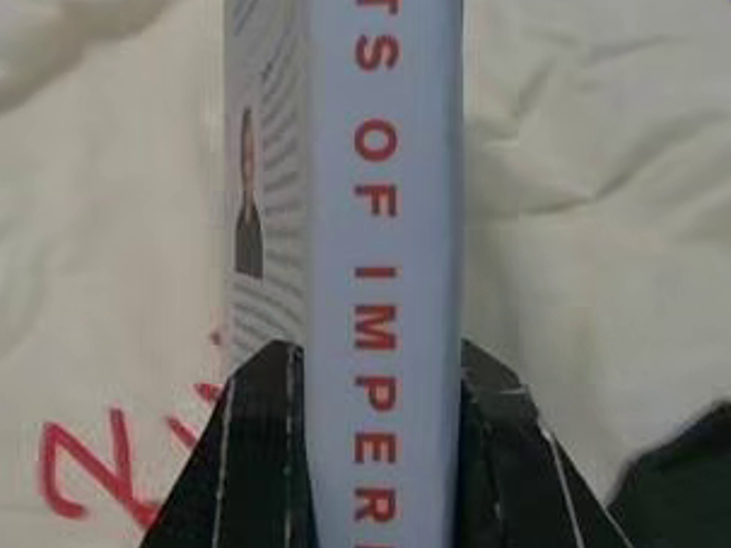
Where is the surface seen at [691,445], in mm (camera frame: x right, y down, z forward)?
(72, 38, 228)

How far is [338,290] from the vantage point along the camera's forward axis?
0.076m

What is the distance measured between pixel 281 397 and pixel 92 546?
13.6cm

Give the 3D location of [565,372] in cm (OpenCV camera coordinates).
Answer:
(4.9, 2.5, 25.3)

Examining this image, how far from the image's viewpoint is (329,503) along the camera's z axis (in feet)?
0.251

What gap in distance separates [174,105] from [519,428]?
0.242 meters

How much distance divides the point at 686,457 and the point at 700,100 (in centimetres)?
15.5

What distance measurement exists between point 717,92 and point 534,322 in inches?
4.96

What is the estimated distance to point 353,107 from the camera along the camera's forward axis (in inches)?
3.00

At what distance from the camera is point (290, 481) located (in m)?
0.077

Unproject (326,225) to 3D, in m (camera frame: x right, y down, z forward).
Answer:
(-0.003, -0.004, 0.076)

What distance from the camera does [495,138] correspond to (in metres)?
0.322

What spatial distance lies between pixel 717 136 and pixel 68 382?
0.713 ft

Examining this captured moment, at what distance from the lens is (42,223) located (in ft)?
0.847

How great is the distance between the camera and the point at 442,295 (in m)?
0.076

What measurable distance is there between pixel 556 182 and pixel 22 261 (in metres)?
0.163

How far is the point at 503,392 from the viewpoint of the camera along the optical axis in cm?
8.8

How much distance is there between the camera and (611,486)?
0.221m
